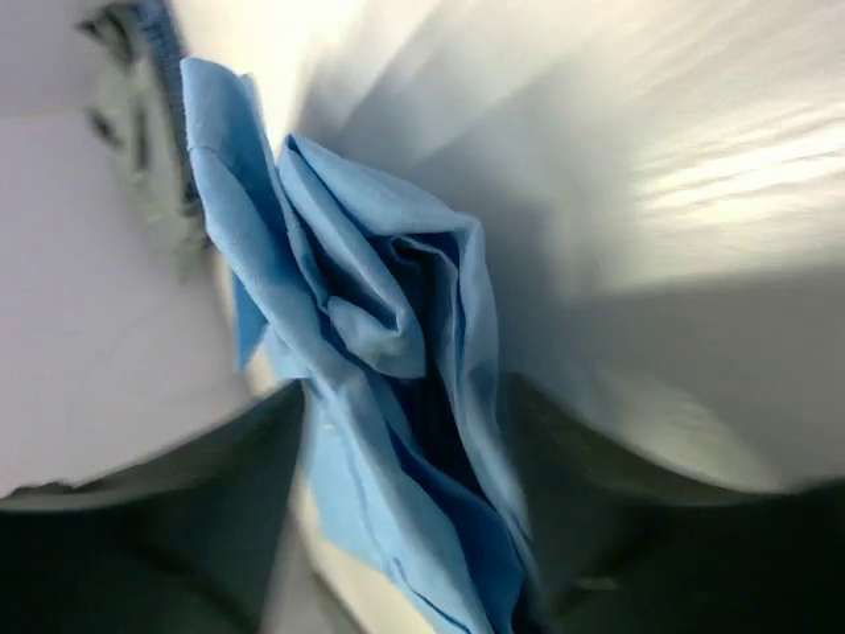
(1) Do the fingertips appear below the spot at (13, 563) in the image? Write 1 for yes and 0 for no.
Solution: 0
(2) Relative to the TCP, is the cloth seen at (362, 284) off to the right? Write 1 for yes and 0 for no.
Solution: 0
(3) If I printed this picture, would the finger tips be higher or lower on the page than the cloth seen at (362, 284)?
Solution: lower
